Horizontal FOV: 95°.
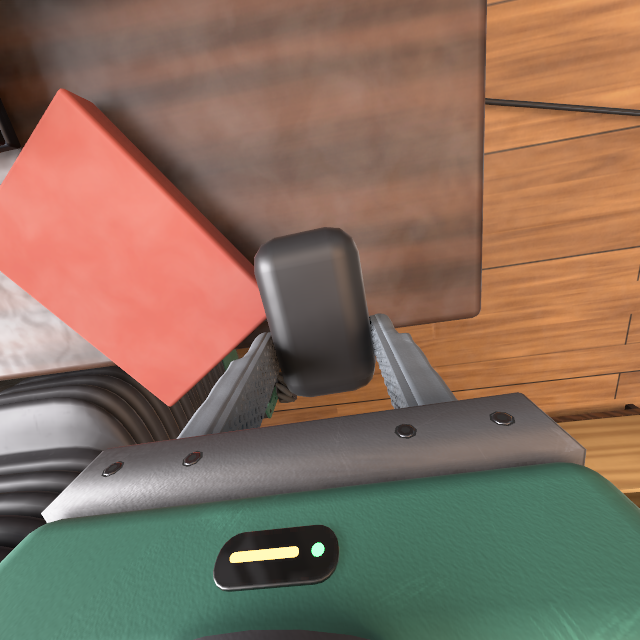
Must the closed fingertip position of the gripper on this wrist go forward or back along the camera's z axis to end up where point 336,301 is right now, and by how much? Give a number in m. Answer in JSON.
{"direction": "back", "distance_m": 0.033}

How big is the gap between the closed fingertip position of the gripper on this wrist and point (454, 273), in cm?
15.6

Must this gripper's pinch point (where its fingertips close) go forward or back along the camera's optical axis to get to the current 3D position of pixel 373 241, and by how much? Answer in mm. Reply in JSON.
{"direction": "forward", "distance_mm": 74}

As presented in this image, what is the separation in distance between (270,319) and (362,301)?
5.2cm

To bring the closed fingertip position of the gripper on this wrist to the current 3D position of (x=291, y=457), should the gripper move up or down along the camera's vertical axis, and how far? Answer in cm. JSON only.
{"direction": "down", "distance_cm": 1.7}

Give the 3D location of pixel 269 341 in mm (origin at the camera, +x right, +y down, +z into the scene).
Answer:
(-30, 13, 171)

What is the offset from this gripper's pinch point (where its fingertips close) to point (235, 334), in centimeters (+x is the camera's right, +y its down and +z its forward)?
(-7.9, 0.0, 7.5)

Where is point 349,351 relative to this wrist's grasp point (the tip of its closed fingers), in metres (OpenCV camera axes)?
(0.014, 0.004, -0.023)

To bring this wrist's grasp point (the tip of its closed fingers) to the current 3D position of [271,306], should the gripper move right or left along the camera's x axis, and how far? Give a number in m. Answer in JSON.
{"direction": "left", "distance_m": 0.029}

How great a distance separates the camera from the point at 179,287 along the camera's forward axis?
24.8 centimetres

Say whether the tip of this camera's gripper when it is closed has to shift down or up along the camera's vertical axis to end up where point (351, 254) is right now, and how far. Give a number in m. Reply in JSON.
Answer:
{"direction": "up", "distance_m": 0.047}

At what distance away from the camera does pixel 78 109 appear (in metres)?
0.208

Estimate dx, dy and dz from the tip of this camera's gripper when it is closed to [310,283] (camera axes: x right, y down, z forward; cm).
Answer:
(-0.7, -3.2, -3.5)

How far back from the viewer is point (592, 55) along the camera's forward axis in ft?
2.640

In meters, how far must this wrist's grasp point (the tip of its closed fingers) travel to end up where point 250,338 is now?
0.132

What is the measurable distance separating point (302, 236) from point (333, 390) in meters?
0.090

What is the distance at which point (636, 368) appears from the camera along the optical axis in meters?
1.103

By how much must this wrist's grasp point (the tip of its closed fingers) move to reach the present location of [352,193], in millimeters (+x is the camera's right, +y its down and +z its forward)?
(25, -121, 62)

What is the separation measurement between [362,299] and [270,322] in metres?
0.053

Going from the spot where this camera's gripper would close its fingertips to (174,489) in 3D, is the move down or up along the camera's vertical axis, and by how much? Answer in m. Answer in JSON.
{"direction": "down", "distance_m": 0.023}
